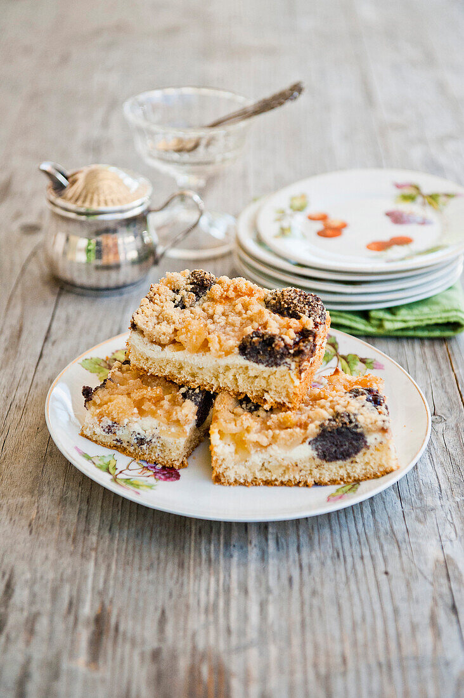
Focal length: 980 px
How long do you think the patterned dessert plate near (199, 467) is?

7.2 inches

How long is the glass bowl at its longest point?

5.1 inches

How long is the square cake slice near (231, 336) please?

3.9 inches

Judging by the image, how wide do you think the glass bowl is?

3.0 inches

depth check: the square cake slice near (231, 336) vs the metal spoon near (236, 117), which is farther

The metal spoon

